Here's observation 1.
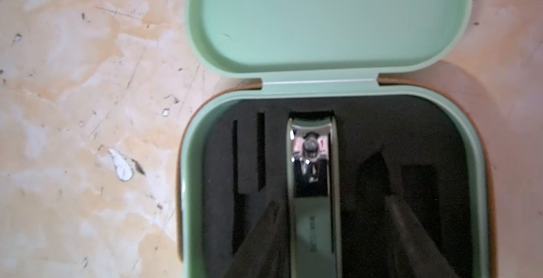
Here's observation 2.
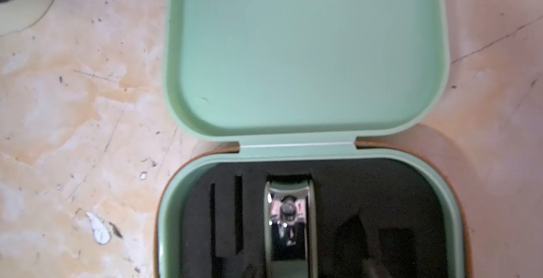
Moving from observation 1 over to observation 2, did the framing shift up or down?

up

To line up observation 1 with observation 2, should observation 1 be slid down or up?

down

